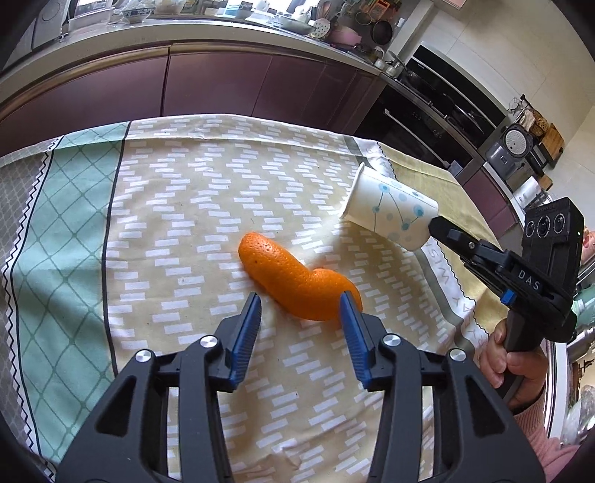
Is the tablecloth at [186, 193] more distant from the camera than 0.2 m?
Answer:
No.
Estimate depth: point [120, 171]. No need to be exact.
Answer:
0.13 m.
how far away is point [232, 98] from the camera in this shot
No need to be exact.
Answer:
0.54 m.
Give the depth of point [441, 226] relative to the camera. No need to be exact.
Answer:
0.16 m.
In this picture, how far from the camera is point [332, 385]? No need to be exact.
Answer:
0.12 m.
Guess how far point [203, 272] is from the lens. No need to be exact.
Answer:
0.13 m.
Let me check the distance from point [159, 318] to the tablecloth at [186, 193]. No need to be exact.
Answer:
0.09 m.
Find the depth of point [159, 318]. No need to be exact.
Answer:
0.10 m.
